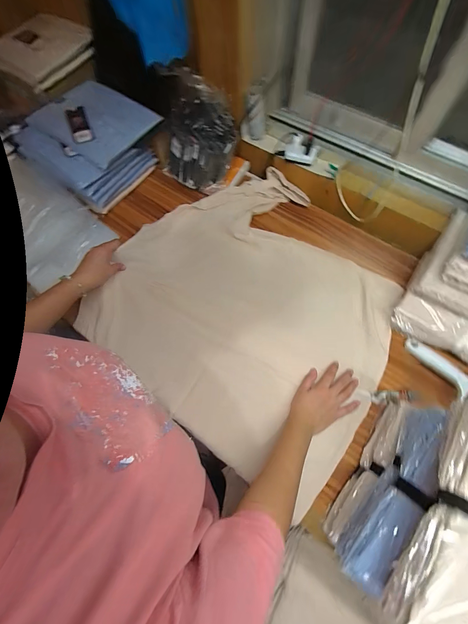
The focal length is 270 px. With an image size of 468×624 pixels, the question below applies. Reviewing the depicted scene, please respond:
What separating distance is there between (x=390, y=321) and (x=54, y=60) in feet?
3.482

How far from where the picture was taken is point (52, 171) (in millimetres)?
691

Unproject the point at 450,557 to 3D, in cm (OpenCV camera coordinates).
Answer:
(20.8, 23.6, 26.0)

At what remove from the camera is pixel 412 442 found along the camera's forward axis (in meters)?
0.407

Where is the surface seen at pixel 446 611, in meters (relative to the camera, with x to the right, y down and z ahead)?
(0.190, 0.268, 0.242)

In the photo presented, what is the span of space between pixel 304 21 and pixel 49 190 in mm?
655

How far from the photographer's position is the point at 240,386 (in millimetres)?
565

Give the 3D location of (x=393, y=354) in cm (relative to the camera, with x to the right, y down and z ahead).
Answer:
(34.0, 9.1, 57.7)

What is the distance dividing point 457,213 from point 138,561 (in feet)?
2.429

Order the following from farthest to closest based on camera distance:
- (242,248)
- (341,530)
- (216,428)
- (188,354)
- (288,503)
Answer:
(242,248)
(188,354)
(216,428)
(341,530)
(288,503)

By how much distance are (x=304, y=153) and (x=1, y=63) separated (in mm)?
818

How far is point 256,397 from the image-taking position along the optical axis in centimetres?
55.2

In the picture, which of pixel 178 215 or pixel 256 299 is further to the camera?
pixel 178 215

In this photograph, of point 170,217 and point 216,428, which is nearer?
point 216,428

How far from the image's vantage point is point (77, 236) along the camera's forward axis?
65.4 centimetres

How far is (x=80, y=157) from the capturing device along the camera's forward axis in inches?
25.32

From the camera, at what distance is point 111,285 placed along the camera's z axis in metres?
0.623

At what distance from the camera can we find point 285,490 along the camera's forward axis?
395mm

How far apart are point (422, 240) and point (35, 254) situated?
90.2cm

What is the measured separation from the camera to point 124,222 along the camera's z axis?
28.68 inches

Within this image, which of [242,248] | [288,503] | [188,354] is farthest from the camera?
[242,248]

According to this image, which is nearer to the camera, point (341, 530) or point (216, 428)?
point (341, 530)

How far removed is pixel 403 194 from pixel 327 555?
2.685 feet
